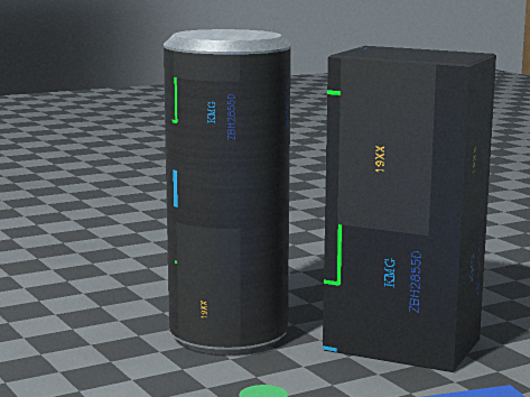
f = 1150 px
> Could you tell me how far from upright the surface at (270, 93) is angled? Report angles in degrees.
Approx. 0 deg.
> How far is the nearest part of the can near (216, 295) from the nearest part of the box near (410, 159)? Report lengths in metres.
Approx. 0.019 meters.
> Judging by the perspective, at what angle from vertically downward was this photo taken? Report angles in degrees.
Approx. 76 deg.
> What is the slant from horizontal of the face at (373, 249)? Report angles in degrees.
Approx. 90 deg.
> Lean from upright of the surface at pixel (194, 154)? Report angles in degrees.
Approx. 0 deg.
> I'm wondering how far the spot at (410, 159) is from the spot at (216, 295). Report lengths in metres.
Approx. 0.099 meters.
